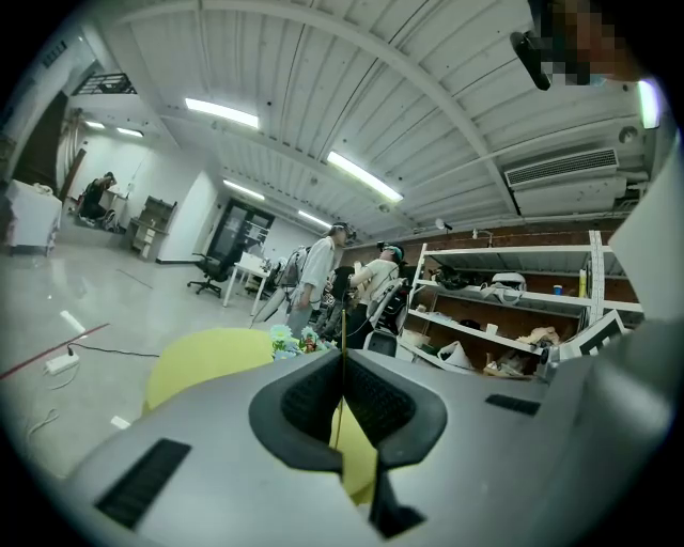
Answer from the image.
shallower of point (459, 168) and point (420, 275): Point (459, 168).
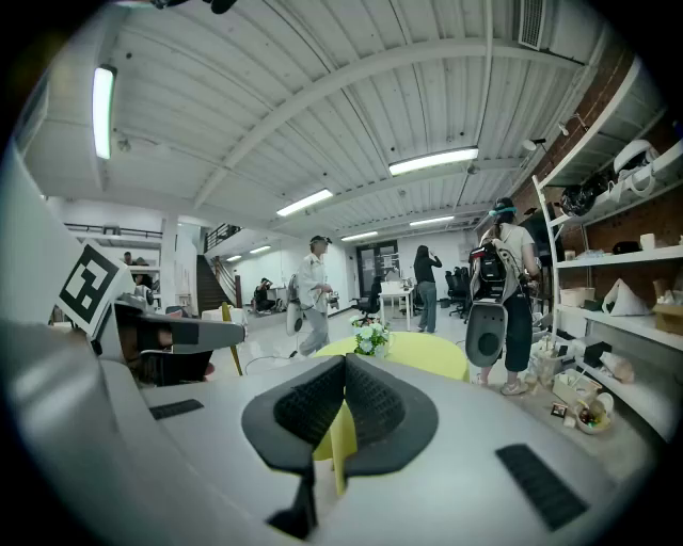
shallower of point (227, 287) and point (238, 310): Point (238, 310).
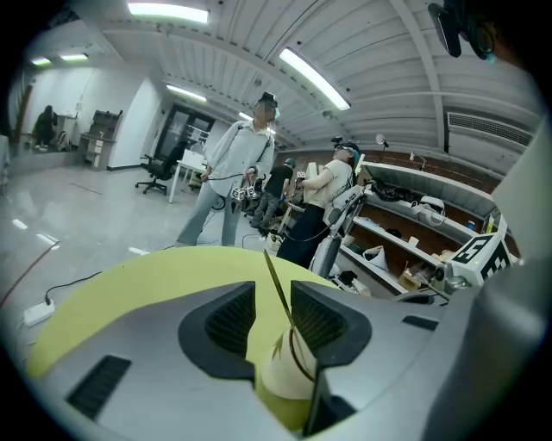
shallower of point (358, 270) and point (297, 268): Point (297, 268).
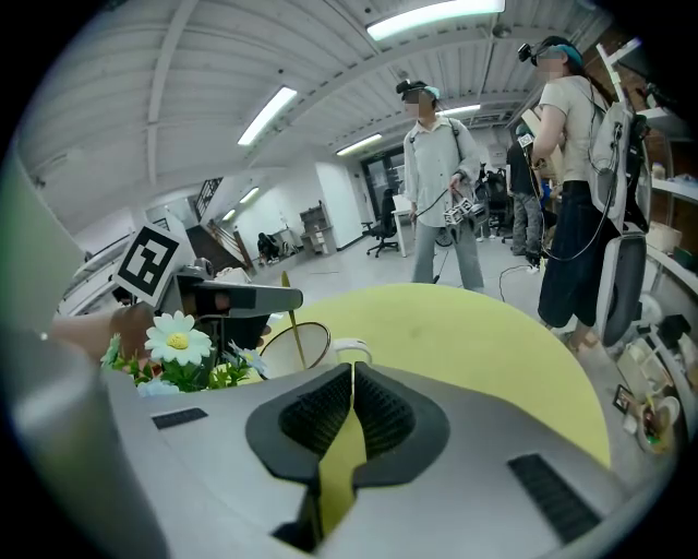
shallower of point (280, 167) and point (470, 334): Point (470, 334).
